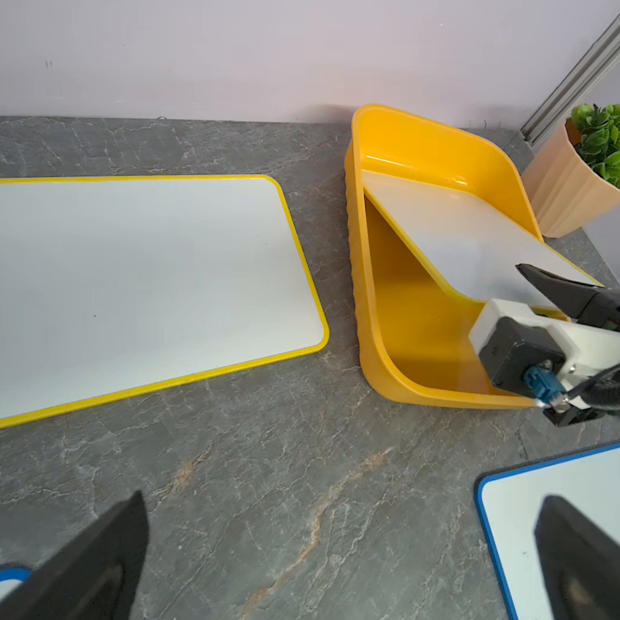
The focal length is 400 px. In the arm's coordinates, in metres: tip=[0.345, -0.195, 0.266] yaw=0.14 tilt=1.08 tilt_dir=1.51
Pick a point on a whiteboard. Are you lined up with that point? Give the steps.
Whiteboard: at (123, 286)
Where the gripper would land if lowered straight down: (212, 556)
Offset right in the picture ≈ -0.109 m
Offset up in the picture ≈ 0.191 m
Picture right, in the arm's axes = (cos(yaw), sin(yaw)) = (cos(0.14), sin(0.14)) = (0.990, 0.140)
Picture up, in the arm's axes = (-sin(yaw), cos(yaw)) = (-0.140, 0.990)
Move = offset right × picture right + offset up × picture up = -0.109 × (0.990, 0.140) + 0.191 × (-0.140, 0.990) = (-0.135, 0.174) m
Goal = tip + move = (0.345, -0.195) + (-0.135, 0.174) = (0.210, -0.021) m
Distance to move = √((-0.135)² + 0.174²) = 0.220 m
Lined up (within 0.02 m)? 0.220 ≥ 0.02, so no
